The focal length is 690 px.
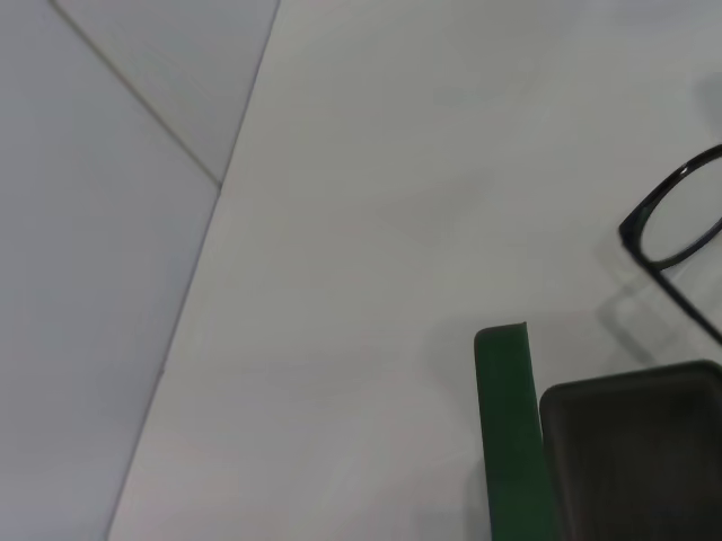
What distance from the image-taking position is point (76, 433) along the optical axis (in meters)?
0.346

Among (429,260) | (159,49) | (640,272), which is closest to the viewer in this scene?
(640,272)

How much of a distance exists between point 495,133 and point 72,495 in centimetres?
29.7

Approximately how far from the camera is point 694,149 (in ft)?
1.102

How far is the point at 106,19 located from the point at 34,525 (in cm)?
27.4

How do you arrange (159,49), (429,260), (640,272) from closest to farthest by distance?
(640,272)
(429,260)
(159,49)

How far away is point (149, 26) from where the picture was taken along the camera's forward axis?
0.432 m

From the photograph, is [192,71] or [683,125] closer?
[683,125]

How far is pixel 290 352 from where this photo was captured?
38.0 centimetres

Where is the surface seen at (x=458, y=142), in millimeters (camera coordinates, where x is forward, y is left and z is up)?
(409, -62, 78)

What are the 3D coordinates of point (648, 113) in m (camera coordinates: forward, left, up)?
(0.360, -0.153, 0.083)

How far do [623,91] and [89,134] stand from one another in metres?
0.289

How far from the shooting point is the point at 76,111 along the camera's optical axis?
0.369 metres

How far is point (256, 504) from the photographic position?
1.107 feet

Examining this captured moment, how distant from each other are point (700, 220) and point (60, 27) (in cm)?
33.3

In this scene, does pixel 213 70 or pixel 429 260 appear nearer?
pixel 429 260

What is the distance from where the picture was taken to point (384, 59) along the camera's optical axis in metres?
0.486

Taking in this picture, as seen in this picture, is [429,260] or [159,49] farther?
[159,49]

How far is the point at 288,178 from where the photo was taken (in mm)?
462

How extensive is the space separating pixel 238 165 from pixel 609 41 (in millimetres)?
254

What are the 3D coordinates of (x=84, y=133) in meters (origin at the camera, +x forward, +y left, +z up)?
(0.372, 0.145, 0.075)

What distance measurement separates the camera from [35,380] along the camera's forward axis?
1.076ft

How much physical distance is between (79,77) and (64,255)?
0.100 m
